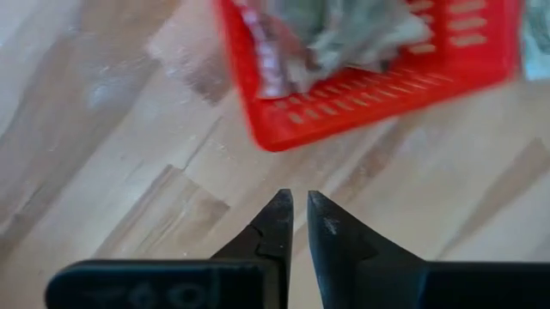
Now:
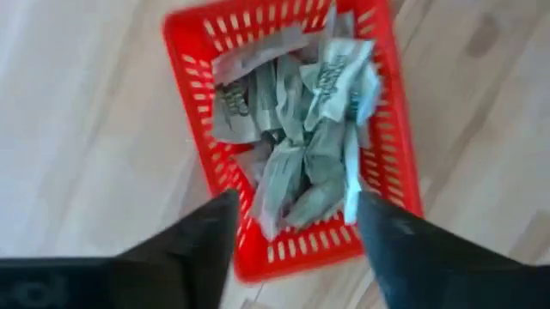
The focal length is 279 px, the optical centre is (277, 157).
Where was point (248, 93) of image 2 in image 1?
out of view
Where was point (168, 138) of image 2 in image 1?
out of view
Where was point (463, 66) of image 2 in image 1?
out of view
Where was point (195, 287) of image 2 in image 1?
on the gripper
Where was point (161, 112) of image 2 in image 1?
out of view
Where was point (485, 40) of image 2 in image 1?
out of view
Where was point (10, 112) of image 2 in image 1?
out of view
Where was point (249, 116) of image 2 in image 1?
out of view
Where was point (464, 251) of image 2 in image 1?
on the gripper
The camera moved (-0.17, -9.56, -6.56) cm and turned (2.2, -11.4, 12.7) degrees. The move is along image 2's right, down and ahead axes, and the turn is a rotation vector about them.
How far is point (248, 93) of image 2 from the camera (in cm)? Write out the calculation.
In image 1: out of view, so can't triangulate
Depth by eye ≈ 16.8 cm
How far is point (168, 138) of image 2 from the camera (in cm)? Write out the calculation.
In image 1: out of view, so can't triangulate
Depth by eye ≈ 20.0 cm
